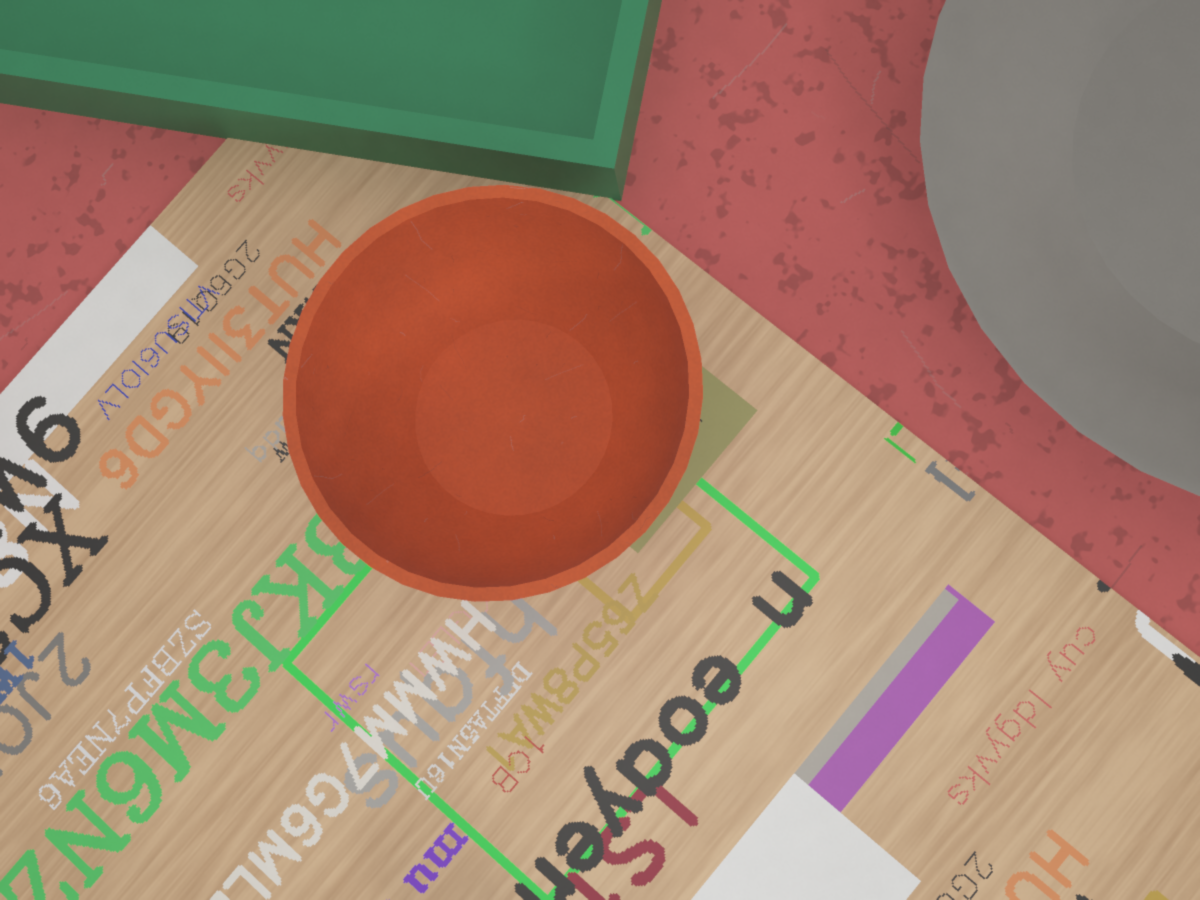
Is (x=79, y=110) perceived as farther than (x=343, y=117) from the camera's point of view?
Yes

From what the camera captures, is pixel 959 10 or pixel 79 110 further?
pixel 79 110

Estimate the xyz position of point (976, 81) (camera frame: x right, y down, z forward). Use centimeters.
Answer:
(8.8, -8.6, 31.7)

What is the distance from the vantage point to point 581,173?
1.064 feet

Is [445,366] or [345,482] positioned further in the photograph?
[445,366]

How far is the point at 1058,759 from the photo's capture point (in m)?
0.306

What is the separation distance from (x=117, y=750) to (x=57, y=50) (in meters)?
0.182

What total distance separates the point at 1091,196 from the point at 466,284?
0.151 m

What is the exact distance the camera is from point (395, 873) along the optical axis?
31.6 cm

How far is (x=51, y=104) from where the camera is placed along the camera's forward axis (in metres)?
0.351

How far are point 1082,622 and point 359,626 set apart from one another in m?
0.170

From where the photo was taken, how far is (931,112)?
1.021 feet

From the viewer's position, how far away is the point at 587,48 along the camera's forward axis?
343 mm

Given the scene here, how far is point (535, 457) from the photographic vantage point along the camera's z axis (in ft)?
1.065

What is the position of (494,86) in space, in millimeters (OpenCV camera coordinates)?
(-27, -92, 343)

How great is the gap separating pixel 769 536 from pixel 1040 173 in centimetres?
10.8

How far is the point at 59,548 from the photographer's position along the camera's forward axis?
33.6 centimetres
